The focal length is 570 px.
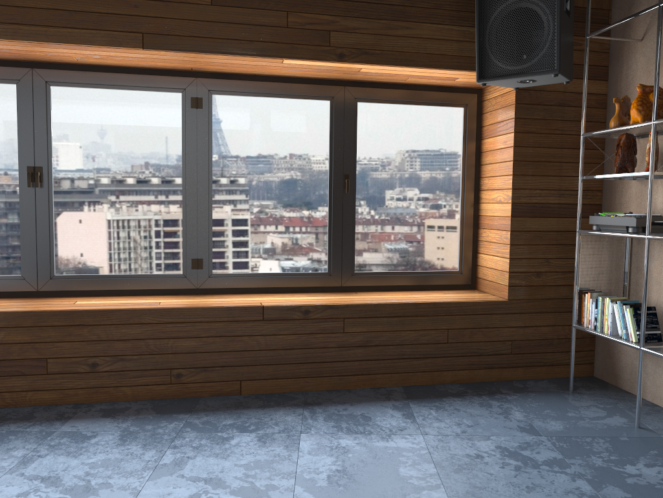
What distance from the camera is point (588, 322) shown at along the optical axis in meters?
3.41

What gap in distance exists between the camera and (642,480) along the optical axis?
239 centimetres

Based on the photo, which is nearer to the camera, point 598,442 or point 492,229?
point 598,442

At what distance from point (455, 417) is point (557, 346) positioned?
3.68 ft

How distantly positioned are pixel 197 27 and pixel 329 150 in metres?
1.14

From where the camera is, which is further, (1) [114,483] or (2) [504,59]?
(2) [504,59]

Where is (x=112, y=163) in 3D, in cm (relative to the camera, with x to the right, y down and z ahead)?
(-137, -52, 359)

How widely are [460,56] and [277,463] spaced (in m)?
2.55

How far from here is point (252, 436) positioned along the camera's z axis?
110 inches

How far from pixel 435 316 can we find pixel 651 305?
1250 millimetres

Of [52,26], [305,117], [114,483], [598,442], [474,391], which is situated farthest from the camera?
[305,117]

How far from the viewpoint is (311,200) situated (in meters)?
3.87

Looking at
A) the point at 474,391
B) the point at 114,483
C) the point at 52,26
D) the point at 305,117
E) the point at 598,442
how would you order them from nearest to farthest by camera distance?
1. the point at 114,483
2. the point at 598,442
3. the point at 52,26
4. the point at 474,391
5. the point at 305,117

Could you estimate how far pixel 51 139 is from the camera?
3500mm

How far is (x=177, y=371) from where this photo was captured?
10.8 feet

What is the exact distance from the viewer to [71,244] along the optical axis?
141 inches

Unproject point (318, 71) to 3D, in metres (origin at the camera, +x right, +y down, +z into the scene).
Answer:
(-0.08, -1.10, 3.57)

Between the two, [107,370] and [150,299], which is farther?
[150,299]

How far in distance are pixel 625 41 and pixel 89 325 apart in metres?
3.63

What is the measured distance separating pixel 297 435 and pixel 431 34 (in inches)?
95.4

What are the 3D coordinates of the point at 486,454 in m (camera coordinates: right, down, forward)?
(0.71, 0.94, 2.63)

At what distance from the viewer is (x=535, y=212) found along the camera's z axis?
3.69m

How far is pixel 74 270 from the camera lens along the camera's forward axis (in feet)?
11.8
